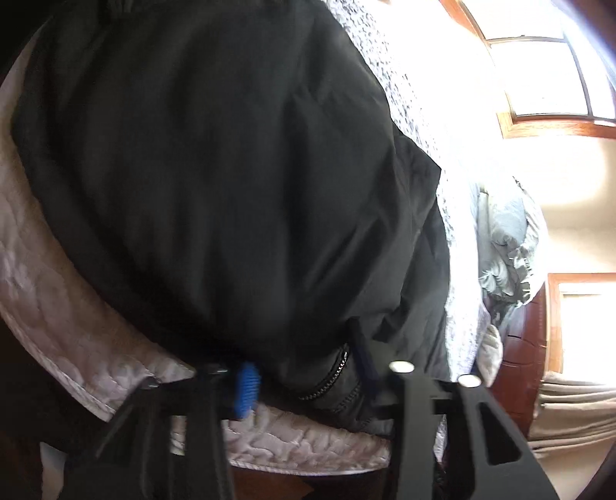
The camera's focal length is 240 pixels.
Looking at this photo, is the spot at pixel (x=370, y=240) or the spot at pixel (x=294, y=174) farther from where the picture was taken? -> the spot at pixel (x=370, y=240)
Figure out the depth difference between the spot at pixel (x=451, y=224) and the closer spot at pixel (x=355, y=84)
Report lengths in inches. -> 16.7 inches
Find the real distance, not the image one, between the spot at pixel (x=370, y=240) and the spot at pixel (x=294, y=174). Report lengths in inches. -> 2.3 inches
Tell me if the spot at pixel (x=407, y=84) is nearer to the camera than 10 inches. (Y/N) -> N
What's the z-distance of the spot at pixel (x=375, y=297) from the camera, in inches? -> 5.3 inches
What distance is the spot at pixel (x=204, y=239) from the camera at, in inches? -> 3.2 inches
